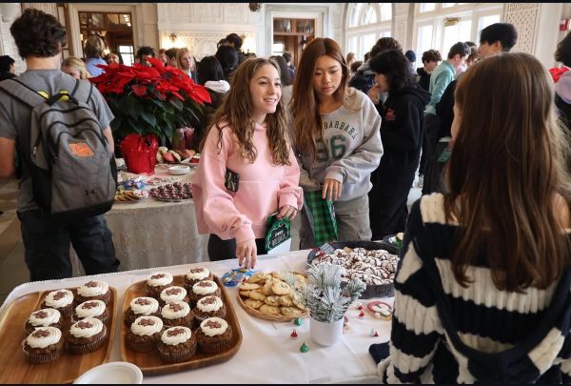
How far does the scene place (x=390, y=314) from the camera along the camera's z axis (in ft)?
4.13

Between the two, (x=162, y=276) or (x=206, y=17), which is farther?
(x=206, y=17)

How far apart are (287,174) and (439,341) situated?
1.04 meters

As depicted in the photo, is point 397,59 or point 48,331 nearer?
point 48,331

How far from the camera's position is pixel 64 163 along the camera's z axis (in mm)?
1627

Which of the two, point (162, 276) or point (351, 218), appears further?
point (351, 218)

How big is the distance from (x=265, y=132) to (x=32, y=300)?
1.01m

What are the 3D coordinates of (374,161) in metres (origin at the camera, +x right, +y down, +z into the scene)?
(0.43, -0.15, 2.01)

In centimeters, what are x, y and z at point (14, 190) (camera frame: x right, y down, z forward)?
(-331, -3, 512)

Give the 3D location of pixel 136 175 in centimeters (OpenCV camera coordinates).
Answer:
(-92, -11, 259)

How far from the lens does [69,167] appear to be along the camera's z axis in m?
1.64

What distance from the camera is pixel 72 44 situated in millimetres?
11977

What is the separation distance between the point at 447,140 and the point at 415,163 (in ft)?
3.06

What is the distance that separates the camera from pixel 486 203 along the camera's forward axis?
766 millimetres

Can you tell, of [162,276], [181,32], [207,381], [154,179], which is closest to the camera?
[207,381]

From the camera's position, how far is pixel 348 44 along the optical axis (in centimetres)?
1462

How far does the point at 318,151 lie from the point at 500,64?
50.6 inches

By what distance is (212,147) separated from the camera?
159cm

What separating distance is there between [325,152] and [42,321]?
133 centimetres

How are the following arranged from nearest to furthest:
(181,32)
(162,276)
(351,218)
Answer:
(162,276) < (351,218) < (181,32)

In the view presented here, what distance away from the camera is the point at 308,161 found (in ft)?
6.68

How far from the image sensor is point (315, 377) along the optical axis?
101 centimetres

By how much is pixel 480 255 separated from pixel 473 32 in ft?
29.9
